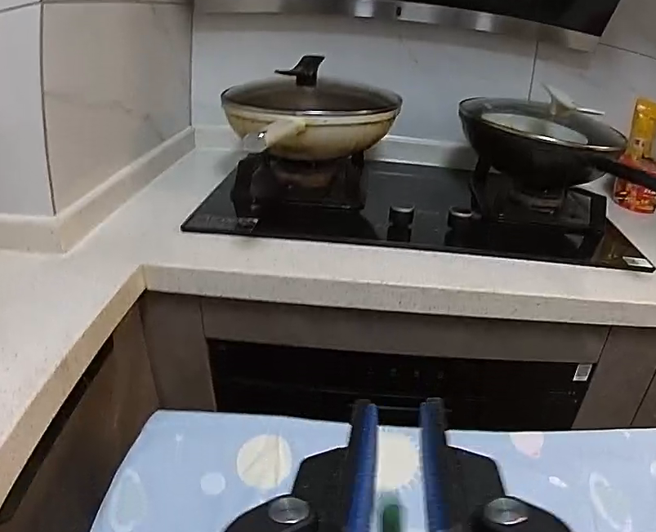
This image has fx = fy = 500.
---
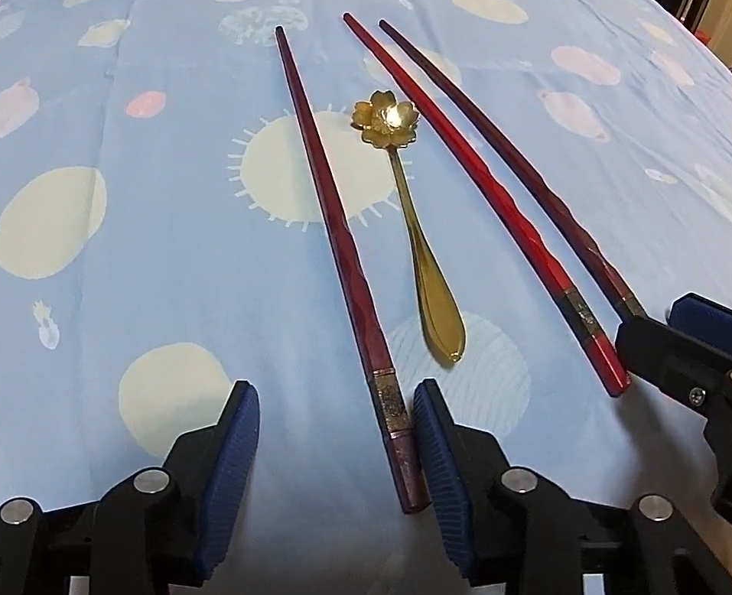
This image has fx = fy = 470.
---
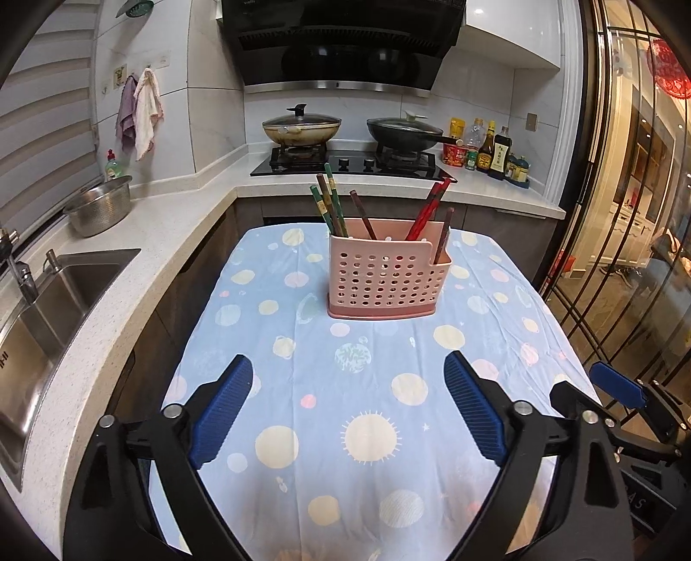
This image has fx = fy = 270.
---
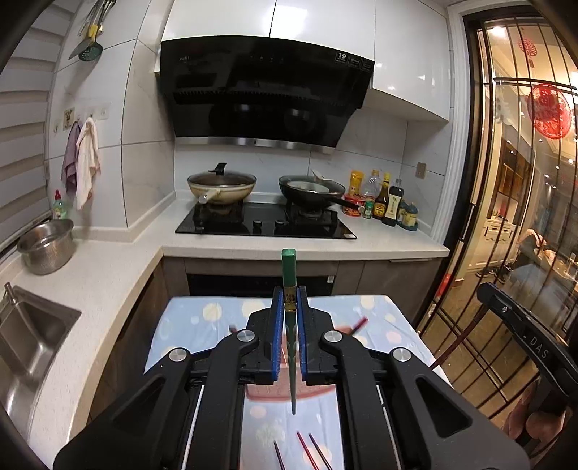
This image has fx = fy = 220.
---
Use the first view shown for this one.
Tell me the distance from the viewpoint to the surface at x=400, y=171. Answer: around 103.7 centimetres
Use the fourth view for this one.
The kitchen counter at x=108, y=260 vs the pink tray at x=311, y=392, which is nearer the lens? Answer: the pink tray
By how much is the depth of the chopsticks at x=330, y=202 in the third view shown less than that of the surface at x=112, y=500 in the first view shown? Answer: 8.3 centimetres
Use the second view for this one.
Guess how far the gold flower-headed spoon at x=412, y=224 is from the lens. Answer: around 16.4 centimetres
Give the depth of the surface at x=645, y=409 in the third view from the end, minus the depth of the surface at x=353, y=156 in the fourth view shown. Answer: -113.8 centimetres
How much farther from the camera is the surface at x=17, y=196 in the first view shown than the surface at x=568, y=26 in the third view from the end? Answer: 35.9 centimetres
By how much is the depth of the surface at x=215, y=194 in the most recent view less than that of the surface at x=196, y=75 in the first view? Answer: 27.7 centimetres
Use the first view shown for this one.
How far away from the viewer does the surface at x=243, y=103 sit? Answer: around 78.8 centimetres
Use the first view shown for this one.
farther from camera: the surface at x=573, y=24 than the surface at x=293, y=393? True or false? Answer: true
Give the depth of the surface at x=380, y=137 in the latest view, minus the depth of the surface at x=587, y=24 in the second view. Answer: 95.8 centimetres
